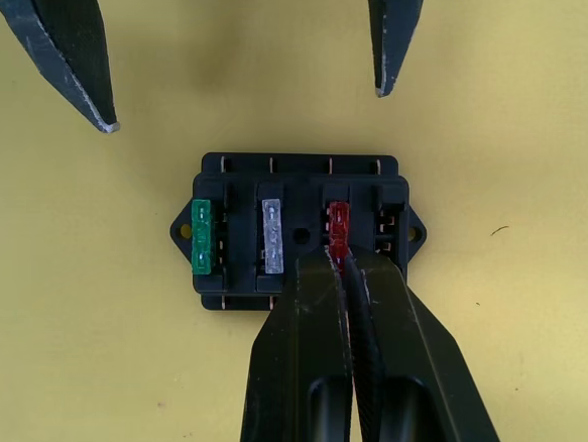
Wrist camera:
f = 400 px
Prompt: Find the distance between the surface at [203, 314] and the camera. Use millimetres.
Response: That's 135 millimetres.

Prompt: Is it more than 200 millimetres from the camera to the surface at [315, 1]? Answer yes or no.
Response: no

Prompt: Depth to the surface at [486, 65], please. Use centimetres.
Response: The depth is 13 centimetres.

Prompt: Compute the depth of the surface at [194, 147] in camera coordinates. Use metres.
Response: Maybe 0.14 metres.

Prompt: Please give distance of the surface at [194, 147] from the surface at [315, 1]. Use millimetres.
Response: Close to 64 millimetres.

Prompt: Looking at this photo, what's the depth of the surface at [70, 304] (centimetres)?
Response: Estimated at 14 centimetres.

